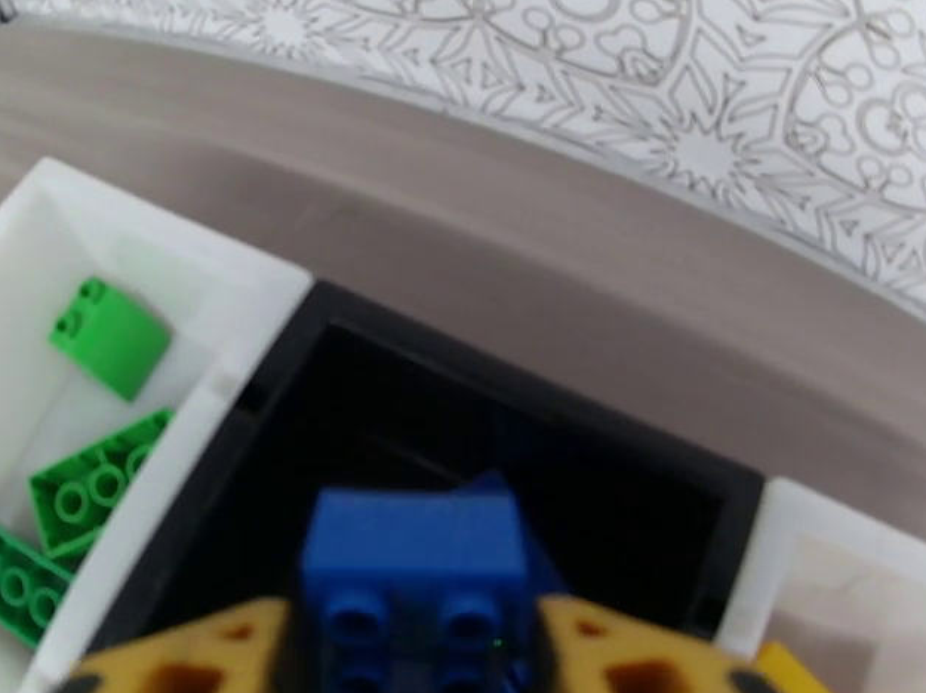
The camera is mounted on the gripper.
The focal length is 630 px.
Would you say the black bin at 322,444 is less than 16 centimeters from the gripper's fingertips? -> Yep
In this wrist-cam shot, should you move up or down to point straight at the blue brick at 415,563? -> The gripper should go up.
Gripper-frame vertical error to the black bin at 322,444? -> Shift 2.5 centimeters down.
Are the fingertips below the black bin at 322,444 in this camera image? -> Yep.
